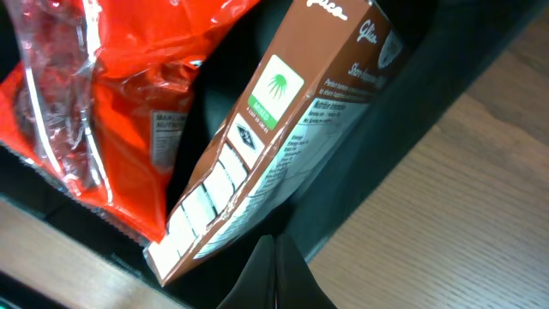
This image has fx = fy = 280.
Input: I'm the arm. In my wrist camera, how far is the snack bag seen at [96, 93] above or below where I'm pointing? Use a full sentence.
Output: From the hand camera's perspective, the snack bag seen at [96, 93] is offset from the gripper centerline by 0.05 m up.
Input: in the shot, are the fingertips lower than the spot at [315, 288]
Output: No.
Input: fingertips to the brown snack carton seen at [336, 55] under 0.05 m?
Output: No
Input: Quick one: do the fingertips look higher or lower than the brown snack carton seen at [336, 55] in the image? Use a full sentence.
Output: In the image, the fingertips appear lower than the brown snack carton seen at [336, 55].
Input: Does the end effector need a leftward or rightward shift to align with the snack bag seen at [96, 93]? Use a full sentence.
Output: Relative to the end effector, the snack bag seen at [96, 93] falls on the left.
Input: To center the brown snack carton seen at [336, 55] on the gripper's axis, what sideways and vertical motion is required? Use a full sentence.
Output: In the gripper's frame, pointing the fingers straight at the brown snack carton seen at [336, 55] calls for a shift of 0.02 m right and 0.06 m up.
